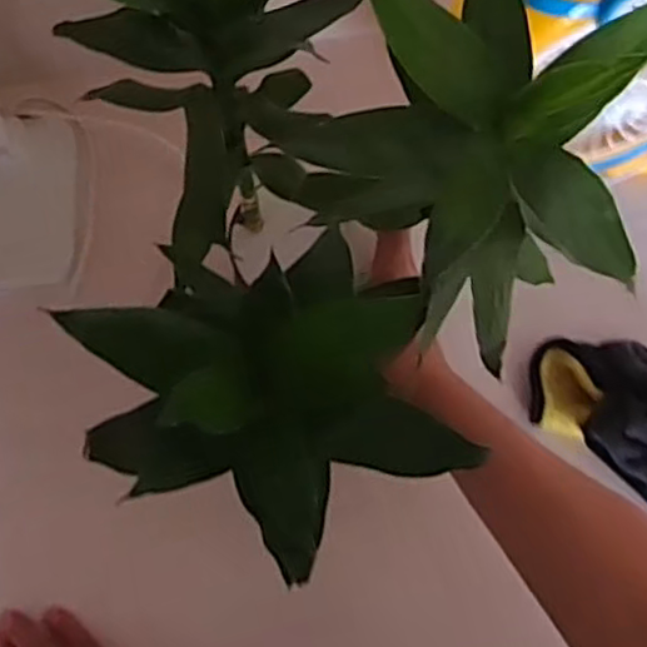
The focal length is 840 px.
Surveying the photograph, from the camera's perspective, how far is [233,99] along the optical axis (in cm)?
42.5

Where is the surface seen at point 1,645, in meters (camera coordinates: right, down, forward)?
(-0.215, 0.207, 0.592)

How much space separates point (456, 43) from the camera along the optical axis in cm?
34.3

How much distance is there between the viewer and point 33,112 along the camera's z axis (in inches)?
26.35

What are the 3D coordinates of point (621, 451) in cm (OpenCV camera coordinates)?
(21.3, 8.5, 63.5)

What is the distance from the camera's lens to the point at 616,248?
40.7 cm

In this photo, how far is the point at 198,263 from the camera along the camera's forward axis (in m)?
0.435

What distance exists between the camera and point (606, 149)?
64.7 centimetres

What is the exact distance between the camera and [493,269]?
38.3cm

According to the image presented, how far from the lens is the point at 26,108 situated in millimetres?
665

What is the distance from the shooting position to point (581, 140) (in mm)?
646

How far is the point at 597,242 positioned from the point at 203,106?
0.679 feet

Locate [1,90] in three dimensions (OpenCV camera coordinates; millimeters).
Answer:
(-262, -191, 650)
